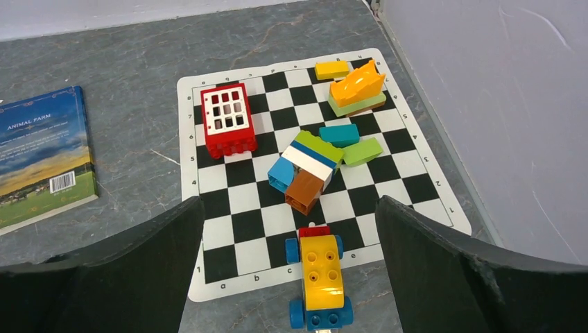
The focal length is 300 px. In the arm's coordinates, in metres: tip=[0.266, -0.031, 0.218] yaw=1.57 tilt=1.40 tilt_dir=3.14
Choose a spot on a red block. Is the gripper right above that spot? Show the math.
Red block: pixel (227, 119)
Going straight down, the gripper lands at: (295, 276)
Gap right in the picture ~ -0.090 m
Gap up in the picture ~ 0.196 m
Picture right, in the arm's axes = (cos(yaw), sin(yaw)) = (cos(1.57), sin(1.57)) = (0.001, 1.000)
Picture up, in the arm's axes = (-sin(yaw), cos(yaw)) = (-1.000, 0.001)
Move = gap right * picture right + gap up * picture up = -0.090 * (0.001, 1.000) + 0.196 * (-1.000, 0.001) = (-0.196, -0.090) m
New position = tip + move = (0.266, -0.031) + (-0.196, -0.090) = (0.070, -0.121) m
Length of the move = sqrt((-0.196)**2 + (-0.090)**2) = 0.216 m
Lined up (within 0.02 m)? 0.216 >= 0.02, so no
